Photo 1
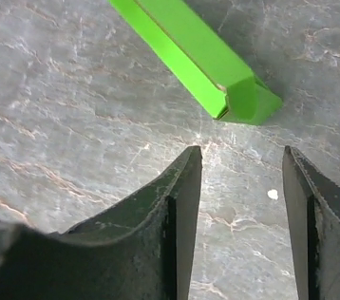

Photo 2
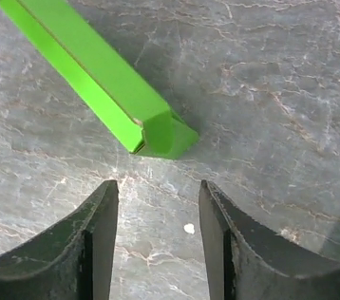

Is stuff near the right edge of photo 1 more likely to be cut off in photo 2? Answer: no
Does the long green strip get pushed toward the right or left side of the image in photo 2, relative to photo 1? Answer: left
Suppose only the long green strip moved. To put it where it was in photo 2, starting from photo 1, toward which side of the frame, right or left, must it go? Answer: left
